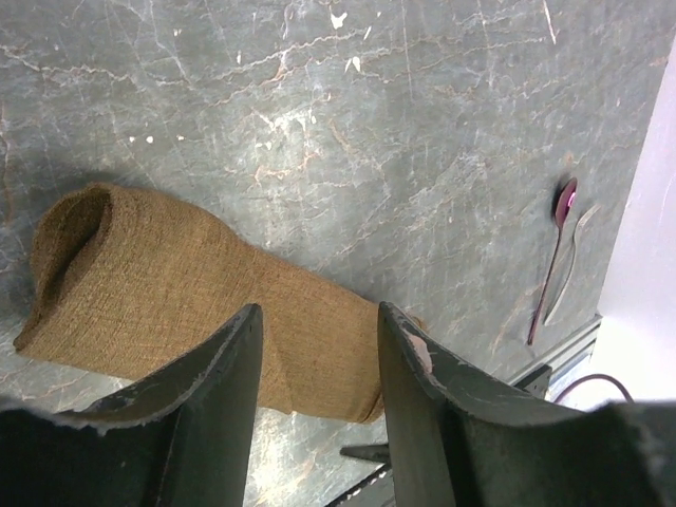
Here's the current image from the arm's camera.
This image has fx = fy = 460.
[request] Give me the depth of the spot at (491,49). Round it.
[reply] 34 centimetres
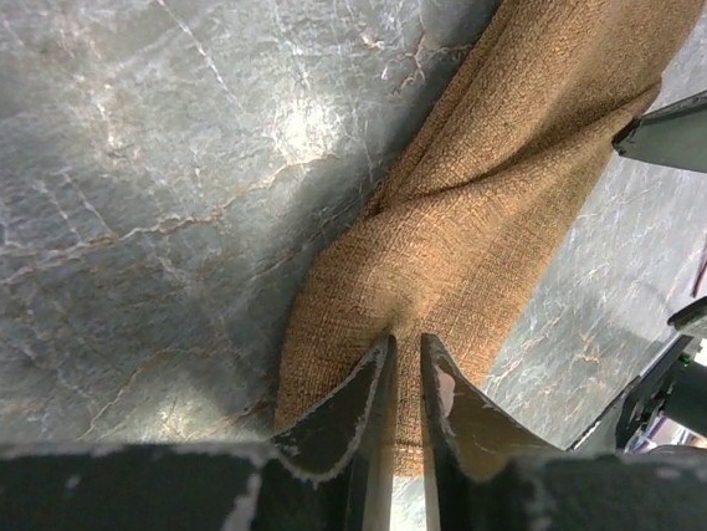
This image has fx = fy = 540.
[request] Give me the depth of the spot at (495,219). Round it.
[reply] 16 centimetres
